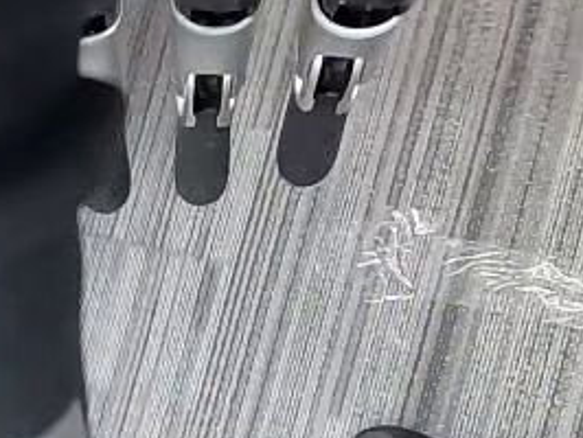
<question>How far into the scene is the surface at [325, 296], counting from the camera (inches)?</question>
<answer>24.3 in</answer>
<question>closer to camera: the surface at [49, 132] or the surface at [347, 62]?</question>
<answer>the surface at [49, 132]</answer>
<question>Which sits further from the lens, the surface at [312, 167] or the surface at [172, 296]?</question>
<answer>the surface at [172, 296]</answer>
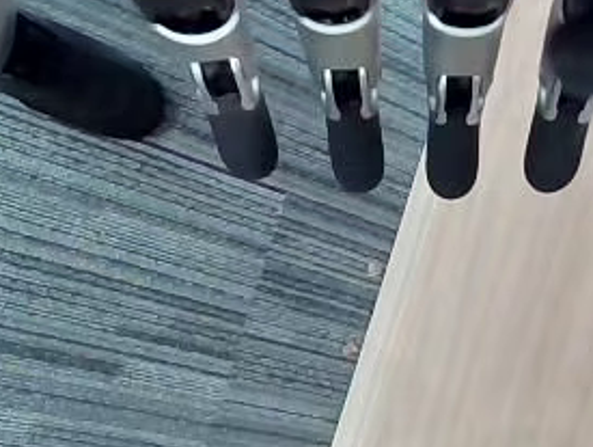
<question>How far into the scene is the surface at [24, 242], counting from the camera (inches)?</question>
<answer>22.9 in</answer>
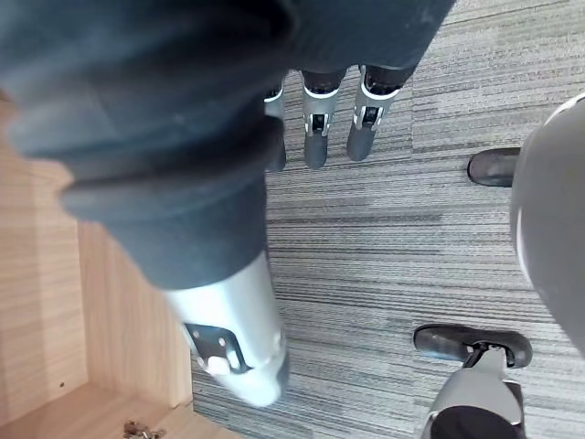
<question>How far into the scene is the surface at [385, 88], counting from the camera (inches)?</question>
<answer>4.6 in</answer>
